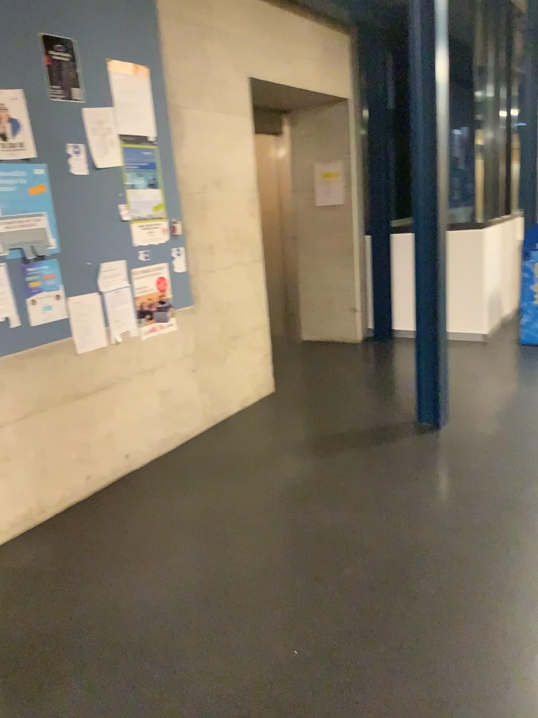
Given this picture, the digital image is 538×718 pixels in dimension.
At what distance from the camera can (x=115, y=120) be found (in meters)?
3.17

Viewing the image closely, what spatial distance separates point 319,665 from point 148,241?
7.85 ft

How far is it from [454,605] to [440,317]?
183 cm

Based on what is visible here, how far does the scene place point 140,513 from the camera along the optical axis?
117 inches

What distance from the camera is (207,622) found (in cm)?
214

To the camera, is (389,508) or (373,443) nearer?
(389,508)

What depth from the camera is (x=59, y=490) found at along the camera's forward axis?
302cm

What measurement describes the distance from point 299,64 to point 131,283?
2.48 m

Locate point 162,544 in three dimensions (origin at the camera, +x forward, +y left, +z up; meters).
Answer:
(2.68, 0.47, -0.86)

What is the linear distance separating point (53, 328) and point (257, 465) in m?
1.34

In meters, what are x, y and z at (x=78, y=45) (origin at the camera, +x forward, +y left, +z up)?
(2.95, 0.93, 1.51)

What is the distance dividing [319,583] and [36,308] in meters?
1.79

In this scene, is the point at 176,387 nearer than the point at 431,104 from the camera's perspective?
No

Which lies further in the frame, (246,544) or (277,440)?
(277,440)

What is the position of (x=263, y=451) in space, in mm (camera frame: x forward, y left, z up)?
(3596, 26, -605)

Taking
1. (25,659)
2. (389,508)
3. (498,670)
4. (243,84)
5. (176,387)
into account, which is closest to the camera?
(498,670)

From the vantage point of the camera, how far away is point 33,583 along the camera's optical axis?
2451 millimetres

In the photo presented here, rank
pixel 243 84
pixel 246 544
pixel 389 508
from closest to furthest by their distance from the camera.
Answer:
pixel 246 544 < pixel 389 508 < pixel 243 84

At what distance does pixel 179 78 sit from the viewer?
3529mm

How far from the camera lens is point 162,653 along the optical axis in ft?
6.58

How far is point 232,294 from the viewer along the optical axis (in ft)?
13.7

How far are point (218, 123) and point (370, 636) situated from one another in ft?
10.3

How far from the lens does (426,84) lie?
3334 millimetres
